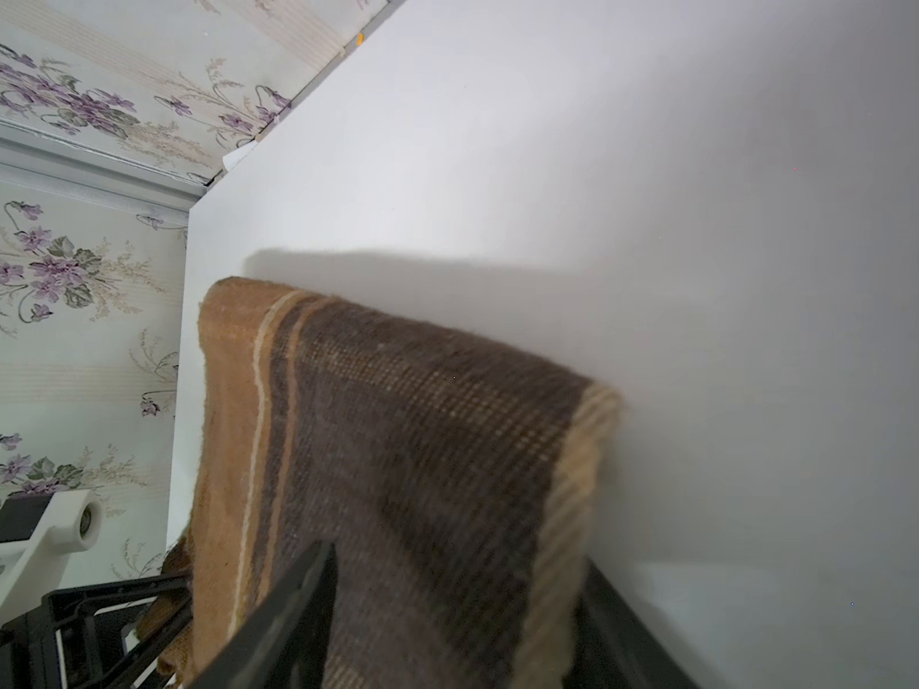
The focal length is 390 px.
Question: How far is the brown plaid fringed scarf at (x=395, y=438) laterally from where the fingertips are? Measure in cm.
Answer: Left: 1.1 centimeters

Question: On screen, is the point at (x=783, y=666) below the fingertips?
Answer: Yes

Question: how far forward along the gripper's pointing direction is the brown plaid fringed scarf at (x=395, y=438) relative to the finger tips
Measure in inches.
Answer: 0.8 inches

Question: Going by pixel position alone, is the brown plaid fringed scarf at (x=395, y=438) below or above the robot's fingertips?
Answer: Above

